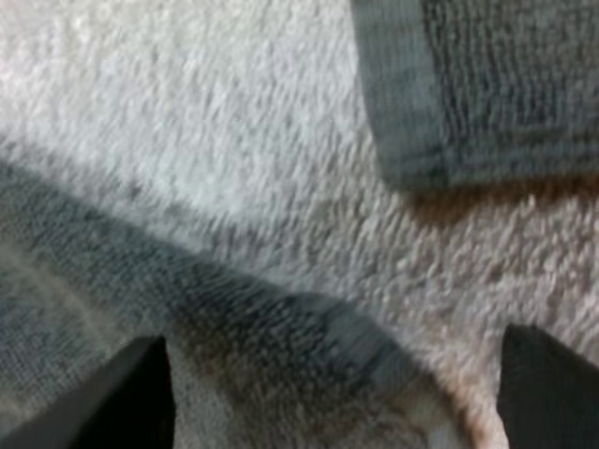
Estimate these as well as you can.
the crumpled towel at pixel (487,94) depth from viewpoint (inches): 4.2
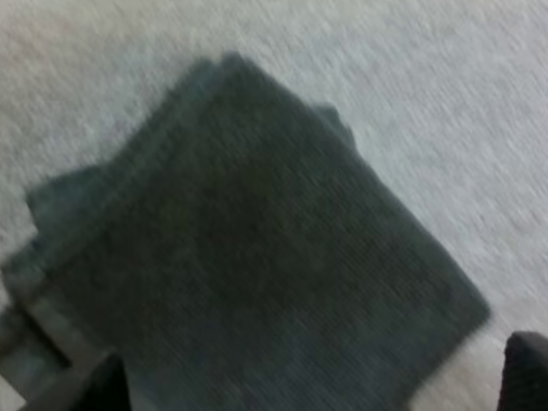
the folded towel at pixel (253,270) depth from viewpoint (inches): 9.8
